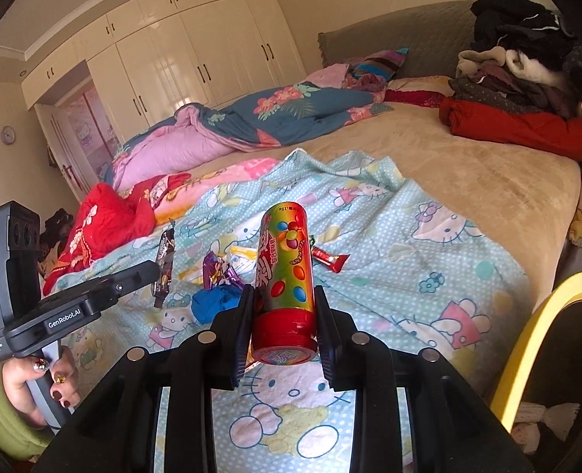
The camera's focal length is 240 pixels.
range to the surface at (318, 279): 27.3 cm
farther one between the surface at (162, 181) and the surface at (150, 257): The surface at (162, 181)
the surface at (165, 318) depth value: 29.2 cm
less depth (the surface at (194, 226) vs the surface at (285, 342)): The surface at (285, 342)
